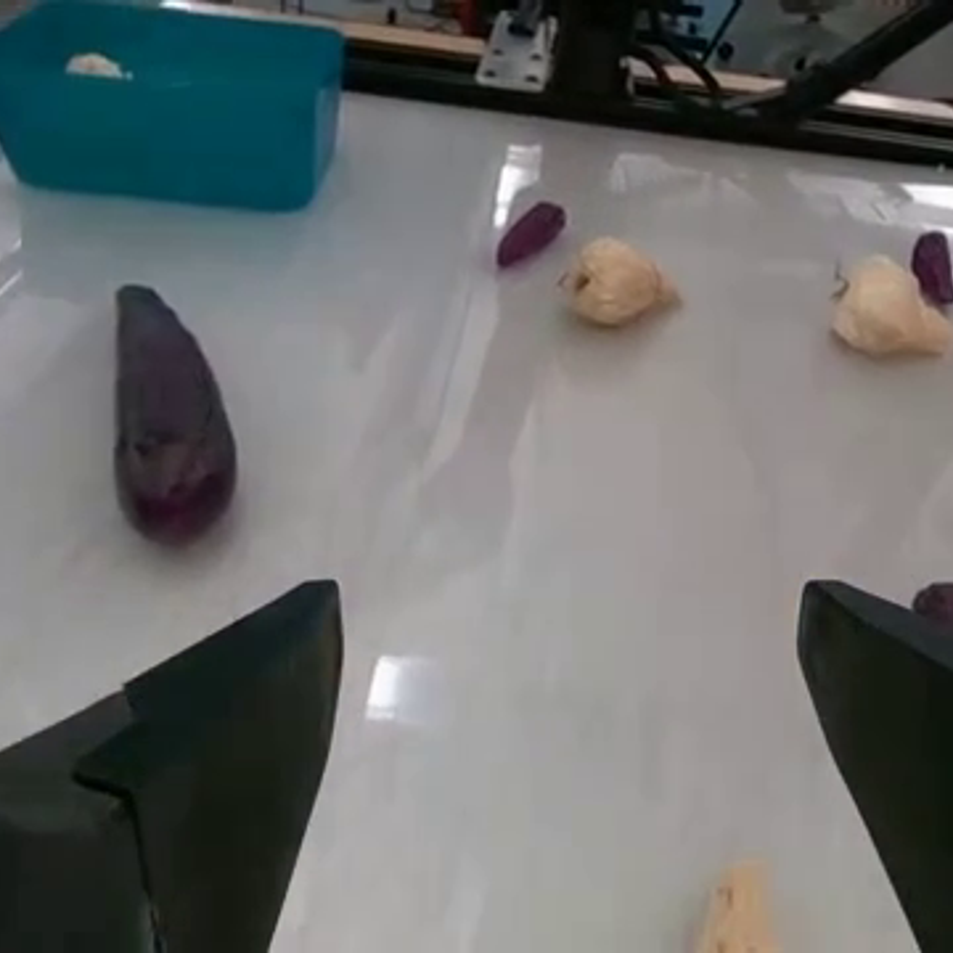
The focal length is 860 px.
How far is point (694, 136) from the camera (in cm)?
63.3
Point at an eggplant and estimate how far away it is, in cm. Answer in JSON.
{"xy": [178, 461], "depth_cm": 28.5}
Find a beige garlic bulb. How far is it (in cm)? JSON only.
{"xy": [620, 289], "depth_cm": 40.6}
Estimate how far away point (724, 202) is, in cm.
55.3
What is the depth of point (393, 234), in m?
0.479
